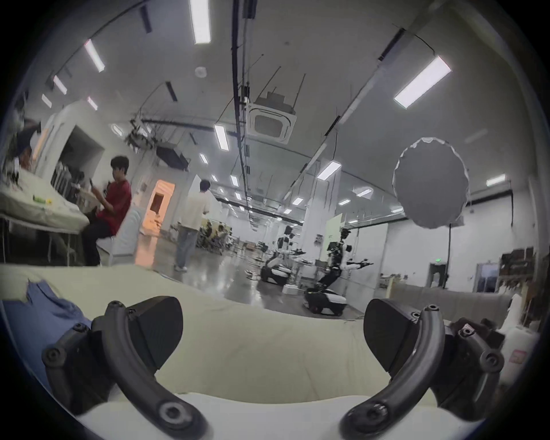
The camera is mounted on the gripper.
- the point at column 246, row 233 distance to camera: 8.3 m
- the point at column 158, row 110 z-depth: 5.0 m
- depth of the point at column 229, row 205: 8.5 m
